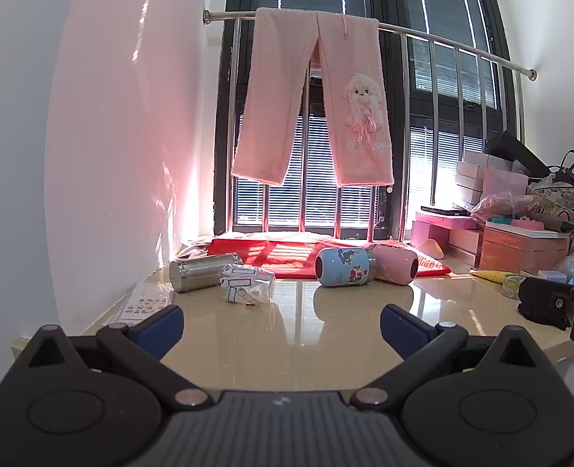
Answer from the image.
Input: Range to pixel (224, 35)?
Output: Roughly 1001 mm
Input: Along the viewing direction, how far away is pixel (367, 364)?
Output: Roughly 344 mm
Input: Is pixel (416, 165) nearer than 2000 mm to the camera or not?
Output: Yes
